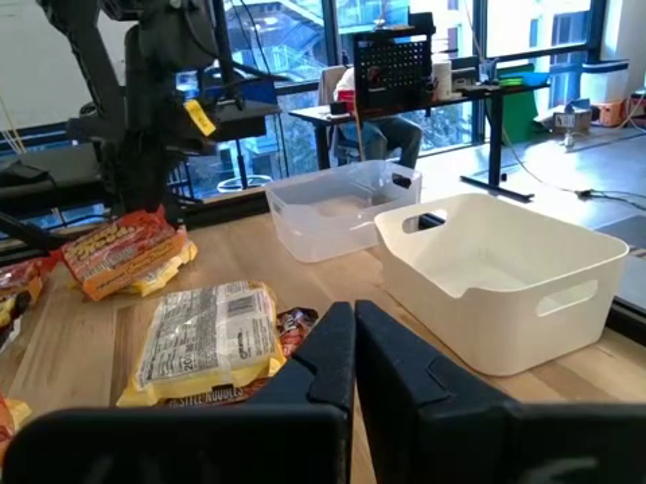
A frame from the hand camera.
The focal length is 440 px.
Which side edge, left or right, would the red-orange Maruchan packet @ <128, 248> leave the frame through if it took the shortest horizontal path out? left
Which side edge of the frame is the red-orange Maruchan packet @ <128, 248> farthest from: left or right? right
